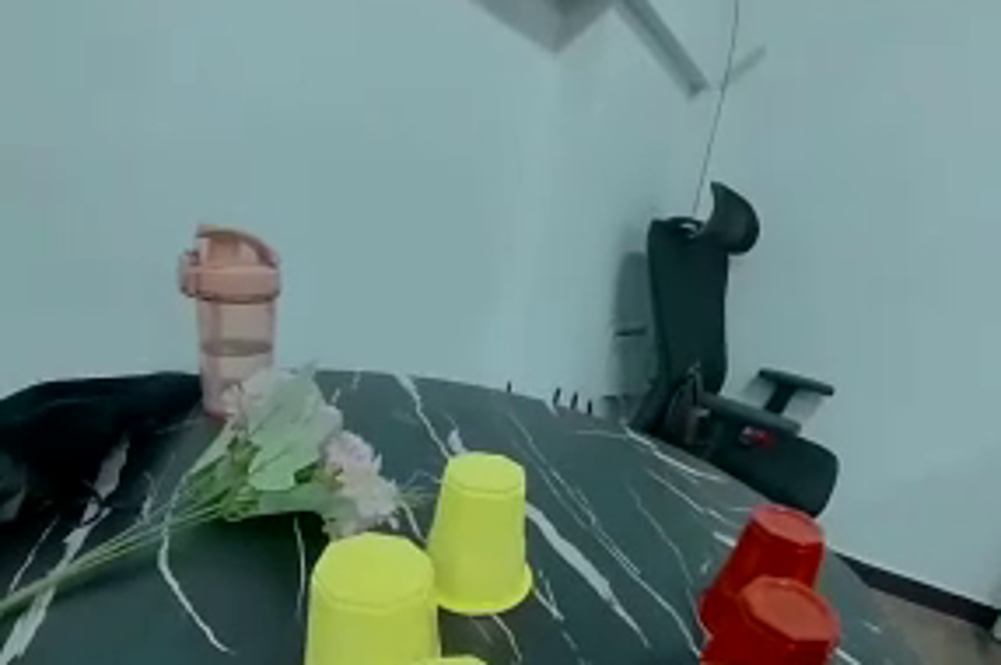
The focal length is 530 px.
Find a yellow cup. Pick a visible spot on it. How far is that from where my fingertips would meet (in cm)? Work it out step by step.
Where the fingertips would meet: at (577, 657), depth ≈ 11.0 cm
Yellow cup: at (481, 568), depth ≈ 29.2 cm
Forward = object depth − fingertip depth = 29.2 − 11.0 = 18.2 cm
Right of the fingertips ≈ -4.2 cm
Down from the fingertips ≈ 3.5 cm
Distance = √(forward² + right² + down²) = √(18.2² + (-4.2)² + 3.5²) = 19.0 cm
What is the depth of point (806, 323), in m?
1.54
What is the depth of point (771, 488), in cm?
122.7
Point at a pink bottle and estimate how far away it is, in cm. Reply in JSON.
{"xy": [232, 267], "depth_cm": 43.8}
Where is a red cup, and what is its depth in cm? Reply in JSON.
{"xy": [778, 540], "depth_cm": 27.8}
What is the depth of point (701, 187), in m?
1.49
